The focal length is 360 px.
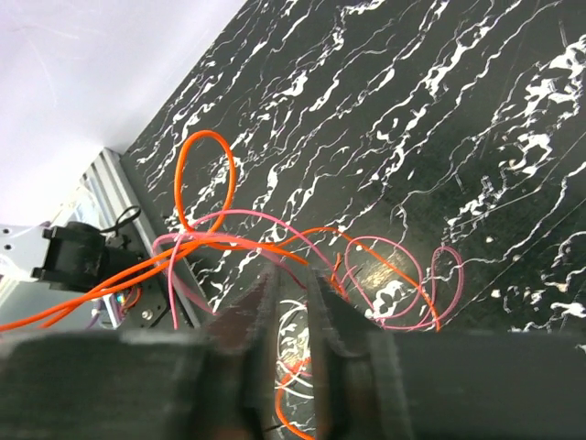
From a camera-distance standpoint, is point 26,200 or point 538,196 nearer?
point 538,196

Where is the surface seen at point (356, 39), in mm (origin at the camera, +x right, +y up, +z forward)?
(79, 243, 471)

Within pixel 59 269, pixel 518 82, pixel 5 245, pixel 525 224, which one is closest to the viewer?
pixel 525 224

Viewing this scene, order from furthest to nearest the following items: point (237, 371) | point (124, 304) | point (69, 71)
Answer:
point (69, 71)
point (124, 304)
point (237, 371)

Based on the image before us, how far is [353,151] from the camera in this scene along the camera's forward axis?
426 millimetres

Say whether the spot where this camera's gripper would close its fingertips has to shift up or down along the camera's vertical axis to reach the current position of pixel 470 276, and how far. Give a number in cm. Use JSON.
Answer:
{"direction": "down", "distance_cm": 2.9}

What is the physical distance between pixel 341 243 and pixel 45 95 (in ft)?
1.90

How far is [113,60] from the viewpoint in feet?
2.06

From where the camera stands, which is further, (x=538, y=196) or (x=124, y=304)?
(x=124, y=304)

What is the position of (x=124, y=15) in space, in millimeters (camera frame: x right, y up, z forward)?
(-287, 349, 593)

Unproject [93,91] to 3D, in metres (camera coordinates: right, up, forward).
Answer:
(-0.369, 0.241, 0.645)

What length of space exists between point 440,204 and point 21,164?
2.398 ft

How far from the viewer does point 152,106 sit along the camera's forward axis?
679 mm

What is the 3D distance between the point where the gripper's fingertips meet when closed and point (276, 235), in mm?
301

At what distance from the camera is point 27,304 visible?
27.66 inches

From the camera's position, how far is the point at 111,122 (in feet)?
2.30

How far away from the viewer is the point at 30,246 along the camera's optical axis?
41.3 centimetres

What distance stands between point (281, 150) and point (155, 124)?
12.09 inches

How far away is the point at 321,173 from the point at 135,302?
0.34 meters

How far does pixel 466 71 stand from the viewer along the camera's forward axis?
1.254 feet

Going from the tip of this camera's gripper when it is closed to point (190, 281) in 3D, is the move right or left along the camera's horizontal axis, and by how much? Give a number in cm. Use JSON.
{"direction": "left", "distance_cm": 14.7}

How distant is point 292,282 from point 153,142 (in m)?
0.40

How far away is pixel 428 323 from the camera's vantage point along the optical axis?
0.33 metres

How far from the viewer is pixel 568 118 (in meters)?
0.32

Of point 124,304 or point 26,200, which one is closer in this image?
point 124,304

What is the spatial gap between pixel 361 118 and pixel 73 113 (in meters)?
0.54

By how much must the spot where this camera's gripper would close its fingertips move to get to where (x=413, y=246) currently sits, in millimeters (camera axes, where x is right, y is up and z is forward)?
(119, -3, 211)
